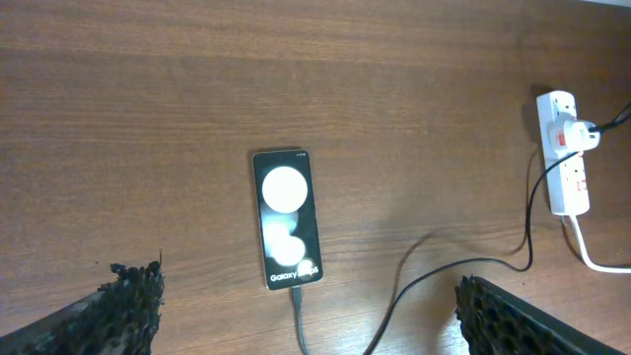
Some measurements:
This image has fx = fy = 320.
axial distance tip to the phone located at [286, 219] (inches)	10
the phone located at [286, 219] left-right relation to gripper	left
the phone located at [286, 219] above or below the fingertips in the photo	above
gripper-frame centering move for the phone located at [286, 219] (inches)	left: 1, down: 6
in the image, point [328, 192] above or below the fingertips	above
